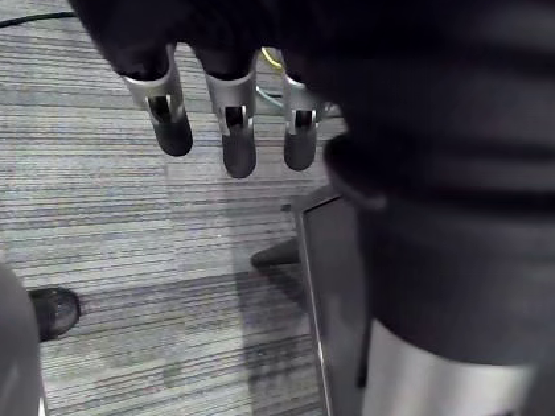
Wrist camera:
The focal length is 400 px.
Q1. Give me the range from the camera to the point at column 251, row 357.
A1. about 59.3 centimetres

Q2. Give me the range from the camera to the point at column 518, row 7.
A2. about 5.0 centimetres

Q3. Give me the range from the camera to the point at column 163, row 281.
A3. about 56.0 centimetres

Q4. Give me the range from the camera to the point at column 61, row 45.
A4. about 55.0 centimetres

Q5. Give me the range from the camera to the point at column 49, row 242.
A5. about 51.4 centimetres

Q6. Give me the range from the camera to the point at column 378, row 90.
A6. about 6.4 centimetres

